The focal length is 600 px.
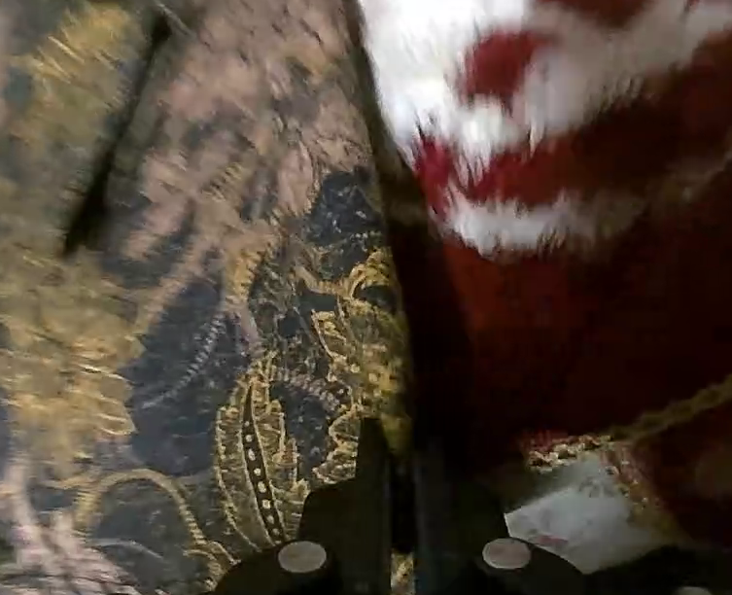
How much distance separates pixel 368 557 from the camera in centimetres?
8.2

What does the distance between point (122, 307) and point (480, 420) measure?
13.1 centimetres

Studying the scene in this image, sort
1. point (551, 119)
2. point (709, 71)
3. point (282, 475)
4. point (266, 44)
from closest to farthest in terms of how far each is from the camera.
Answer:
point (709, 71) < point (551, 119) < point (282, 475) < point (266, 44)

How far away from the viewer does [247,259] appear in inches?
6.84

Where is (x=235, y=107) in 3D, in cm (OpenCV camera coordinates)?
(-4.3, -6.3, 18.8)

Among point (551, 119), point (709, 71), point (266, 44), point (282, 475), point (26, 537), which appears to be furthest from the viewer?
point (26, 537)

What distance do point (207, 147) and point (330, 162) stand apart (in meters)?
0.05

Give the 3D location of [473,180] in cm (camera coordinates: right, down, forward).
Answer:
(2.6, -2.8, 14.1)

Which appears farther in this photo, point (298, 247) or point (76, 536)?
point (76, 536)

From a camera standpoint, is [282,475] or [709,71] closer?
[709,71]

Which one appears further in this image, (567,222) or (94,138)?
(94,138)

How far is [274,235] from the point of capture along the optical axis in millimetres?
169

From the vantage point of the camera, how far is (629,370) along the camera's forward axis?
120 millimetres

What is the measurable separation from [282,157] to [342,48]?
3.8 centimetres

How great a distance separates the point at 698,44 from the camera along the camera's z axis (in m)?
0.11

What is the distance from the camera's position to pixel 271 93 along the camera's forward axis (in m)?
0.18

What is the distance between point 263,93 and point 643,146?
0.387 ft

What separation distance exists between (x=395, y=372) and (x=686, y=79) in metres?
0.09

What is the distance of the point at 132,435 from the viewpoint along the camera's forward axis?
186 millimetres

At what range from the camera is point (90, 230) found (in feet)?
0.70

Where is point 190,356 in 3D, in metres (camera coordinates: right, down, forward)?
(-0.054, 0.018, 0.179)

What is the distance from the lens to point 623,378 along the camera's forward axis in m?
0.12

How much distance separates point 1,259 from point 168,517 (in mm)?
156
